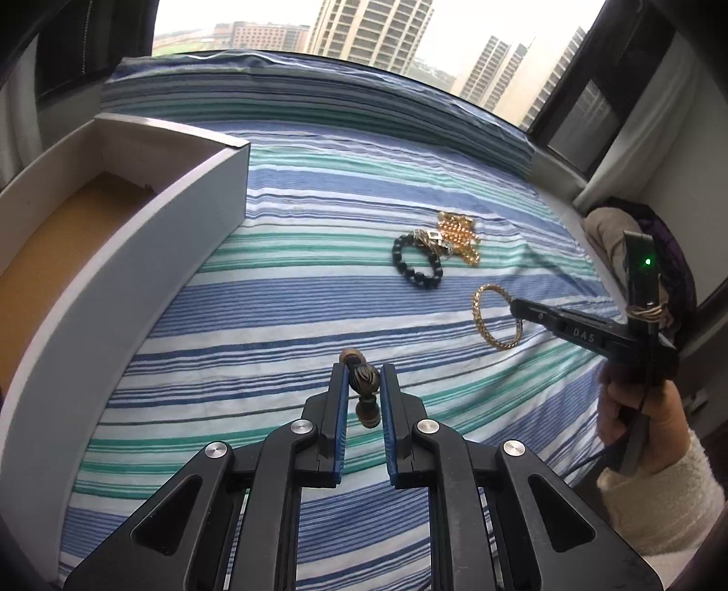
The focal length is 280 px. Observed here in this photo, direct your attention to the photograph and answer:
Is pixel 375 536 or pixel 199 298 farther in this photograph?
pixel 199 298

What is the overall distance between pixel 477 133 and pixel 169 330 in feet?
2.636

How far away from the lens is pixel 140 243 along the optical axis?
0.146m

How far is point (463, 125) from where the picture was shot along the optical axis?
598mm

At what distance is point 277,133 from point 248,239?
288 millimetres

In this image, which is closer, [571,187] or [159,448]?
[159,448]

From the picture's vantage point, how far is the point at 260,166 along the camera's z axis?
0.365 meters

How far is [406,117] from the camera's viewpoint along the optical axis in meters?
0.556

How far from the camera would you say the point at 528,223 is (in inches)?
21.85

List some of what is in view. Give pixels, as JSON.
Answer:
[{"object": "cushion", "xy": [610, 232]}, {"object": "wooden bead bracelet", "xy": [363, 381]}, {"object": "brown floor", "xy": [76, 235]}]

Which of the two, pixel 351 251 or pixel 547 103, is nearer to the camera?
pixel 351 251

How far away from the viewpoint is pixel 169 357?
0.191 meters

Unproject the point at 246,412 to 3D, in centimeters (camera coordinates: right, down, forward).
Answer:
(-8.9, 8.6, 19.3)

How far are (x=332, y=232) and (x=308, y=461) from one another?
292mm

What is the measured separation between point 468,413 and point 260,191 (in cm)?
36.1

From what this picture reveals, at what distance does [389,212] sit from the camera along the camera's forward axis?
38.9cm

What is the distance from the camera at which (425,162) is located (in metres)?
0.540

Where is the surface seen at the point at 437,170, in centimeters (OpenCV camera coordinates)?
(16.2, -27.7, 53.5)
